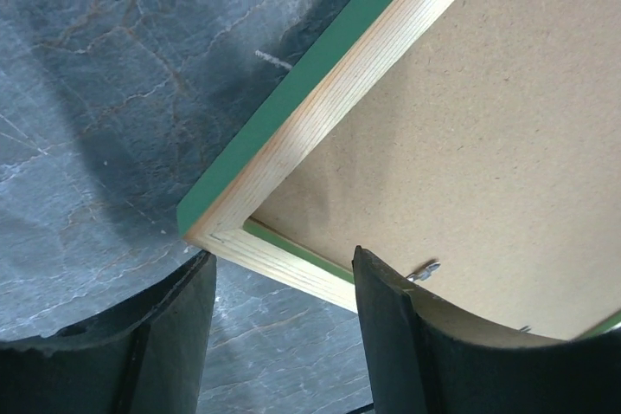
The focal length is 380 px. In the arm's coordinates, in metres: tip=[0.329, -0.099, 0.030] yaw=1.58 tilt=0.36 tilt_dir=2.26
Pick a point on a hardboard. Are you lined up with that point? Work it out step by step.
Hardboard: at (479, 171)
Where the gripper would land: (277, 234)
Error right in the picture ≈ 0.105 m
Error up in the picture ≈ 0.009 m
Picture right, in the arm's axes = (cos(yaw), sin(yaw)) = (cos(1.58), sin(1.58)) = (-0.009, 1.000)
Picture up, in the arm's axes = (-sin(yaw), cos(yaw)) = (-1.000, -0.009)
Move = error right × picture right + error up × picture up = 0.105 × (-0.009, 1.000) + 0.009 × (-1.000, -0.009) = (-0.010, 0.105) m
Target = tip + move = (0.329, -0.099) + (-0.010, 0.105) = (0.319, 0.006) m
Distance to move = √((-0.010)² + 0.105²) = 0.105 m
Lined up (within 0.02 m)? 0.105 ≥ 0.02, so no
